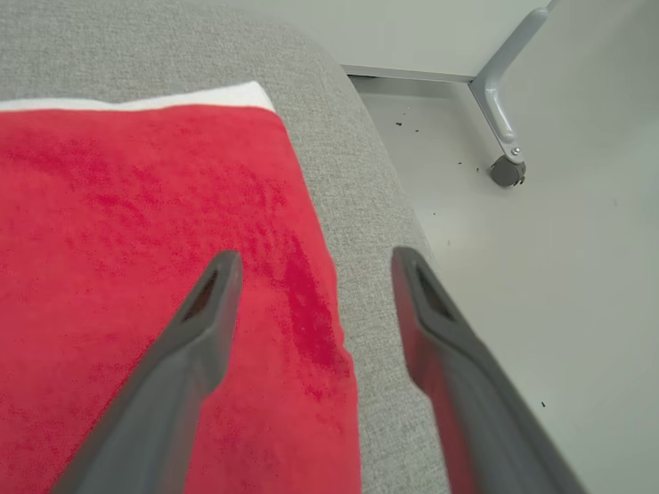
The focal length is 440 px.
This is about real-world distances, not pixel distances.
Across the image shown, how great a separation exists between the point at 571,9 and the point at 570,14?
3.4 centimetres

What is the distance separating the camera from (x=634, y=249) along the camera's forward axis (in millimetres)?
892

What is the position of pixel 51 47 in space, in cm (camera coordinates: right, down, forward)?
(-12.4, -8.9, 18.1)

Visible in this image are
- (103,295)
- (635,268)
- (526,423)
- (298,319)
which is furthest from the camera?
(635,268)

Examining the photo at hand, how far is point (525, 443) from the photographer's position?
0.213 ft

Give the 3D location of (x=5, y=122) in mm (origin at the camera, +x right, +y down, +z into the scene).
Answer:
(-120, -46, 150)

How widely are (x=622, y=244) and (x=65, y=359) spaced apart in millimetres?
998

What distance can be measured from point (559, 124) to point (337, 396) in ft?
3.518

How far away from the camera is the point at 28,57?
0.568 ft

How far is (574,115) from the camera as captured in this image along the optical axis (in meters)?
1.059

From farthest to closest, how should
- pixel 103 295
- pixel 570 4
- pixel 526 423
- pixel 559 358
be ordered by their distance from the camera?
pixel 570 4, pixel 559 358, pixel 103 295, pixel 526 423

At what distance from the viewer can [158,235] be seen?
0.516 feet

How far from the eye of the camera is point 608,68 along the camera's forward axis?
1266mm

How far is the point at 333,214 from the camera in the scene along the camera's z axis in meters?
0.199

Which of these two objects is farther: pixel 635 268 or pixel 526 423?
pixel 635 268

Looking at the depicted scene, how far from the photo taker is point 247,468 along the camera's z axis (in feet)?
0.435

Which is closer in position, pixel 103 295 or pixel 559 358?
pixel 103 295

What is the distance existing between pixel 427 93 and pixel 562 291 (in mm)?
457

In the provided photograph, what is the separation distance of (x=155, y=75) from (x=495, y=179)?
2.472 feet

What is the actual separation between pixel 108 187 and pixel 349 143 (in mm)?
122

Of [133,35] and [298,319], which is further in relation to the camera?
[133,35]

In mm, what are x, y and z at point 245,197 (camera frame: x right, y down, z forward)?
(-35, -21, 177)

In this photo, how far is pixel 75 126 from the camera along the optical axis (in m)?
0.161
